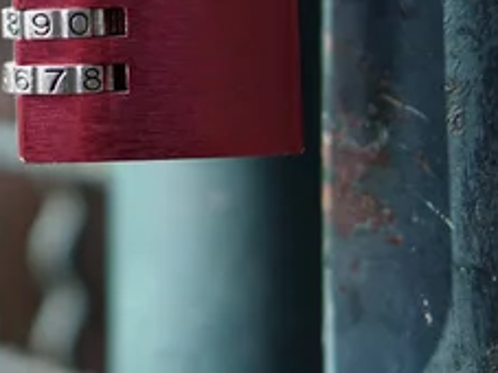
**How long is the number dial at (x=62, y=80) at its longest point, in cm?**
Maybe 1.6 centimetres.

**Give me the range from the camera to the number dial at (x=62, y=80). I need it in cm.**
Depth: 38.0 centimetres.

